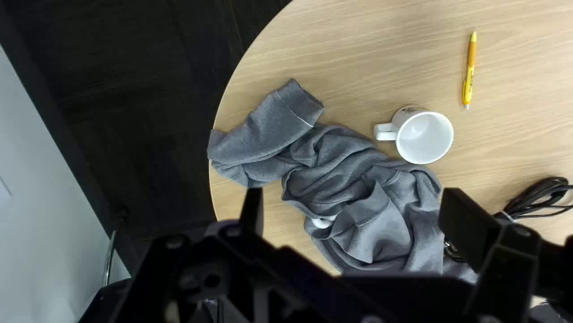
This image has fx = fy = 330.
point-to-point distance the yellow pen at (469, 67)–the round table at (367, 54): 18.5 cm
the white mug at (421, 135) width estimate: 11.3 cm
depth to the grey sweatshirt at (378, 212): 61.9 cm
